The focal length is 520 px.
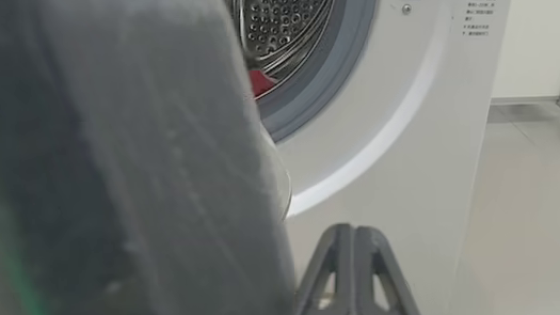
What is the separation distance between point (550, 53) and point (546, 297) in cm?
63.6

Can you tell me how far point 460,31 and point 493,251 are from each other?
0.489m

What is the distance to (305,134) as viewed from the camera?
0.498 metres

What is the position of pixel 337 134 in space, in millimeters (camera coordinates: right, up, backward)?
(57, 22, -501)

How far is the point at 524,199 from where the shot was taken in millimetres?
937

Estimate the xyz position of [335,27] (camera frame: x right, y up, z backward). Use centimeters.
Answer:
(5.0, 11.3, -45.7)

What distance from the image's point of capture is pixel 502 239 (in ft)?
2.731

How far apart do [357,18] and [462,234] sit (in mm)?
285

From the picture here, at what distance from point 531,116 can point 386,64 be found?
0.936 meters

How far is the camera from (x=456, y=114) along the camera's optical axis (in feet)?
1.608

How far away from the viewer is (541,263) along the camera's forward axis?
30.74 inches

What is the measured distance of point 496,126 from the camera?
1.196 m

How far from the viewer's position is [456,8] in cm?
43.6

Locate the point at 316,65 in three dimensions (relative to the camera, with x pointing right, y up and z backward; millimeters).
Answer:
(34, 82, -474)

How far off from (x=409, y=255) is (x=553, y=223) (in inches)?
17.74

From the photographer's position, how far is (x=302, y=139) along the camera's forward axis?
0.500 meters

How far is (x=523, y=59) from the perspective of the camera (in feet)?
3.655
